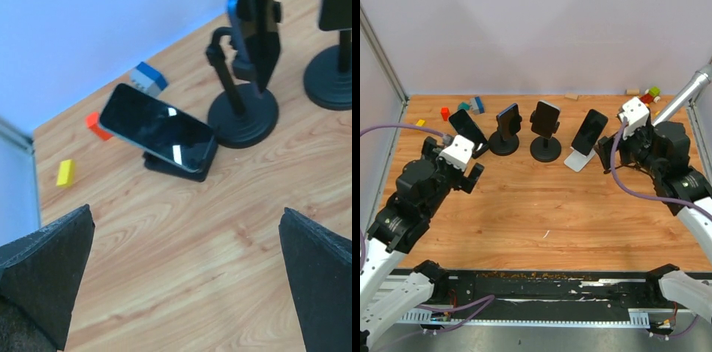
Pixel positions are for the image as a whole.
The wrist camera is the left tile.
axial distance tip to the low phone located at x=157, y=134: 23 centimeters
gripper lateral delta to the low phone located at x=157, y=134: 4 centimeters to the left
